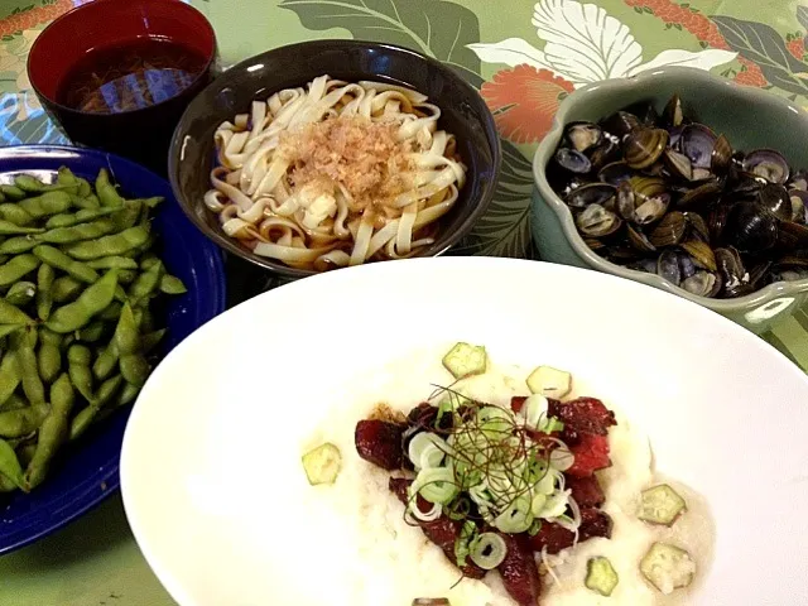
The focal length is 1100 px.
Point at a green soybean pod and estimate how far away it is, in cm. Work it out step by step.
Location: (52, 431)
Opposite edges: (33, 487), (68, 378)
Apparent size = √((68 − 33)² + (487 − 378)²) = 114 px
True size ≈ 5.5 cm
Distance from the camera = focal length × true size / apparent size = 1100 × 5.5 / 114 = 53.1 cm
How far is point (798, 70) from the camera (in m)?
0.72
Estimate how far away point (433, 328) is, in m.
0.56
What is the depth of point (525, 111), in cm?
70.5
